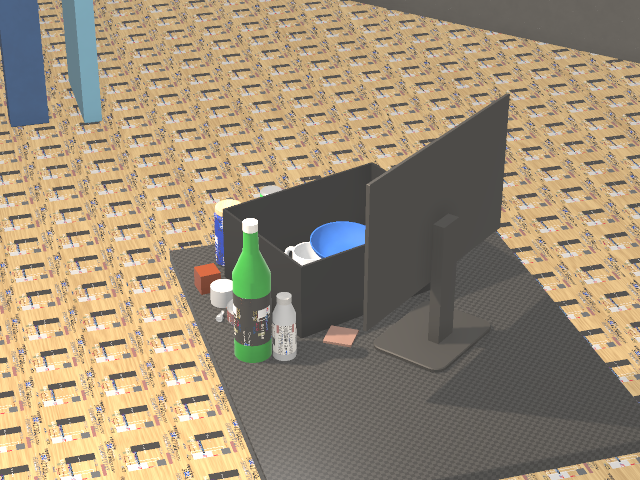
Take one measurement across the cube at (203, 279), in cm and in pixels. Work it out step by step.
Actual size ≈ 5.9 cm
Edges: (194, 281), (220, 276)
Size in the image = √((220 - 194)² + (281 - 276)²) = 26 px
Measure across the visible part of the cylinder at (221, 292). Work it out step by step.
Actual size ≈ 6.1 cm
Edges: (221, 279), (221, 307)
Size in the image = 307 - 279 = 28 px
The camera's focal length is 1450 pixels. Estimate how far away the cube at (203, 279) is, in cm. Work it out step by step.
Depth = focal length × actual size / size in the image = 1450 × 5.9 / 26 = 329.0 cm
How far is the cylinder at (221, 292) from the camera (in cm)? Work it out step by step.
Depth = focal length × actual size / size in the image = 1450 × 6.1 / 28 = 315.9 cm
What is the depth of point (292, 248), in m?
3.14
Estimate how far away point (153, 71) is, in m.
6.16
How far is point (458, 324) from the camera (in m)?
3.00
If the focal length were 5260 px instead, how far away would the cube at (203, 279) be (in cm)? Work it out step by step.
Depth = focal length × actual size / size in the image = 5260 × 5.9 / 26 = 1193.6 cm
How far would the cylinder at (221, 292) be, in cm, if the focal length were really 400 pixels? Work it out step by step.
Depth = focal length × actual size / size in the image = 400 × 6.1 / 28 = 87.1 cm
